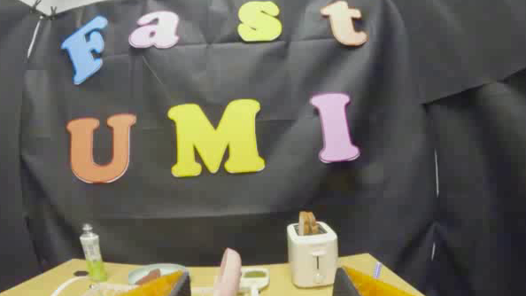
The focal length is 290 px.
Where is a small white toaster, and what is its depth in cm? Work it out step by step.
Location: (313, 254)
Edge pixels: (287, 255), (337, 252)
Size in pixels = sqrt((337 - 287)^2 + (255 - 252)^2) = 50 px
Real size ≈ 13.0 cm
Depth = focal length * real size / size in pixels = 290 * 13.0 / 50 = 75.4 cm
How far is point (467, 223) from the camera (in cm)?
84.0
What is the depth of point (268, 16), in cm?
111.4
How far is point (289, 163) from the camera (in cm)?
107.2
